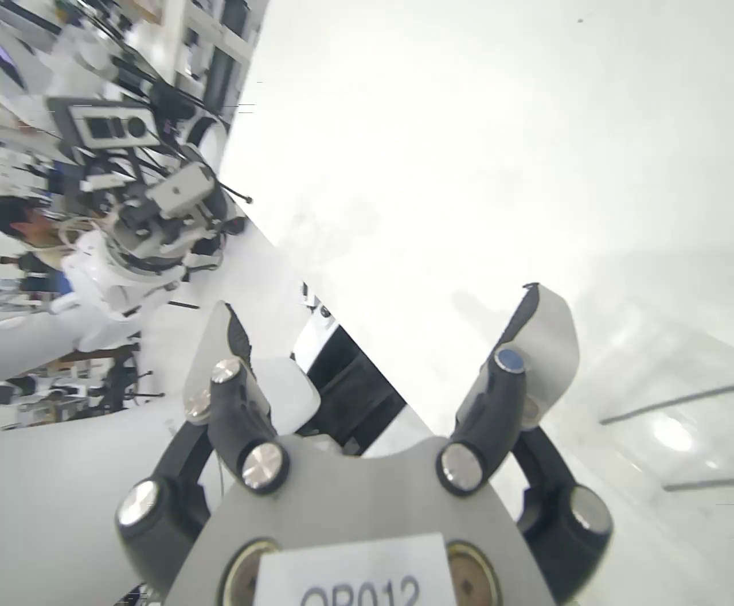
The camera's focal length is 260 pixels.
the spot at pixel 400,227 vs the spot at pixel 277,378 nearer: spot at pixel 400,227
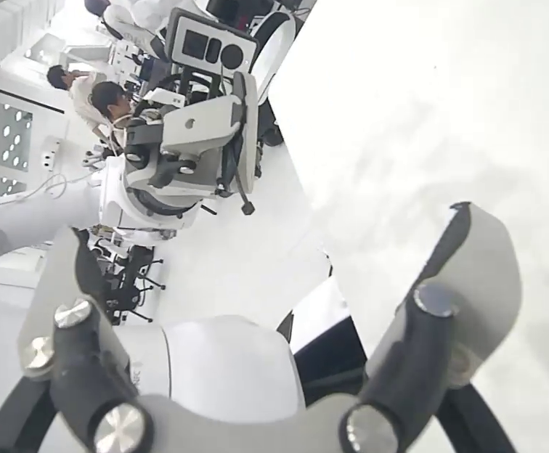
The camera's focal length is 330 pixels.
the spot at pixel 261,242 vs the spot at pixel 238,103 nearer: spot at pixel 238,103
